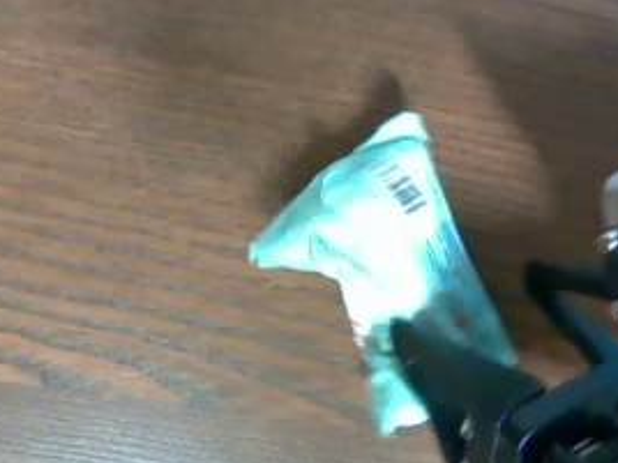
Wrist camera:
farthest of the spot at <453, 397> and the spot at <337, 337>:
The spot at <337, 337>
the spot at <24, 42> distance from the spot at <231, 137>:
0.10 meters
estimated depth of the spot at <231, 137>:
0.32 meters
estimated depth of the spot at <24, 42>:
0.31 meters
the spot at <194, 19> z distance from camera:
0.33 meters
measured depth of the spot at <473, 153>:
0.34 meters
